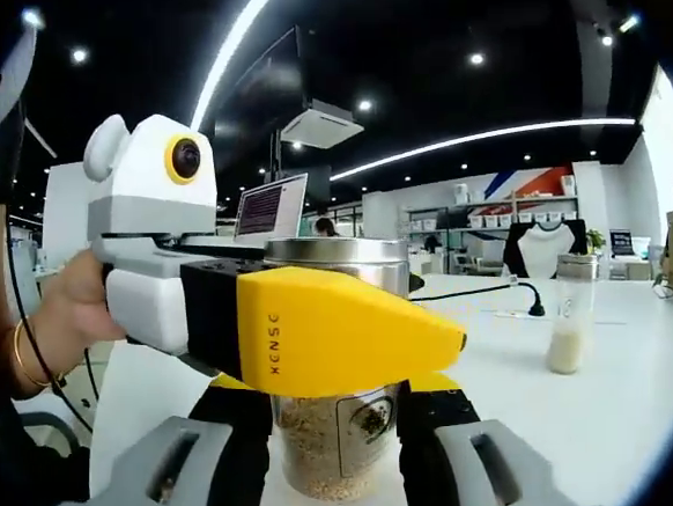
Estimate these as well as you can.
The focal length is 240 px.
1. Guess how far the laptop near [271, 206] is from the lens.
It's roughly 0.786 meters from the lens.
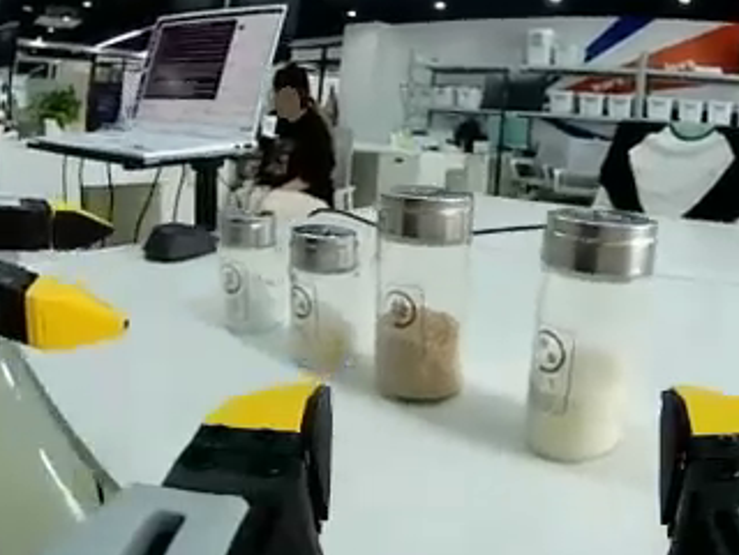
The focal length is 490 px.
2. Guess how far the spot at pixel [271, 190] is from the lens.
It's roughly 2.270 meters from the lens.
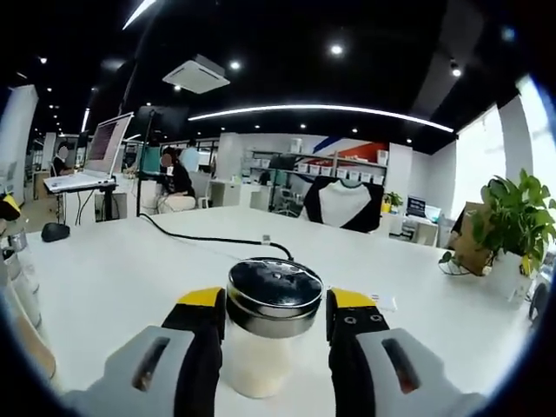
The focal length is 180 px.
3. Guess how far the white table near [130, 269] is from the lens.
It's roughly 0.233 meters from the lens.
